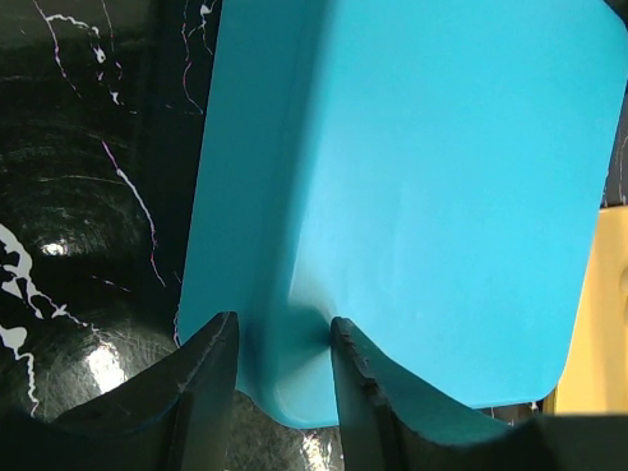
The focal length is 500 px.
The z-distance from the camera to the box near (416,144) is 0.164 meters.
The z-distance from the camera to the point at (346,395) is 0.118 meters.
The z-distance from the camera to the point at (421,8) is 0.157 meters.
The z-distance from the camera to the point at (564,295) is 0.241 meters.
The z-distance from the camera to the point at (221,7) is 0.188 meters.
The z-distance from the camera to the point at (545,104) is 0.210 meters.
